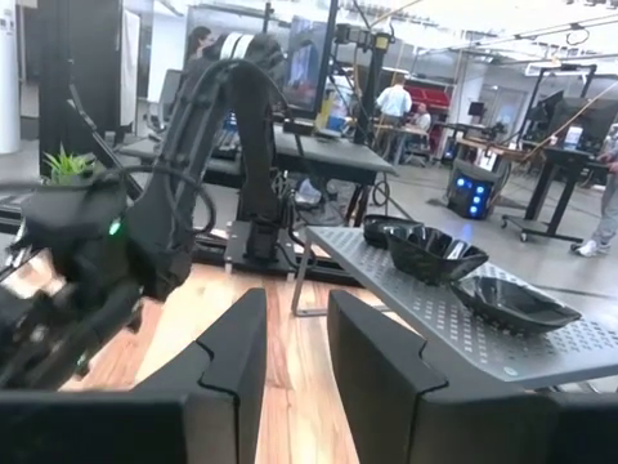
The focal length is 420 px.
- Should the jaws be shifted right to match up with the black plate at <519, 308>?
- yes
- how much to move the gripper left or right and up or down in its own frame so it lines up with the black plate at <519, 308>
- 23.1 cm to the right; 14.5 cm down
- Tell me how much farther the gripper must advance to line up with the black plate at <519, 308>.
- 23.7 cm
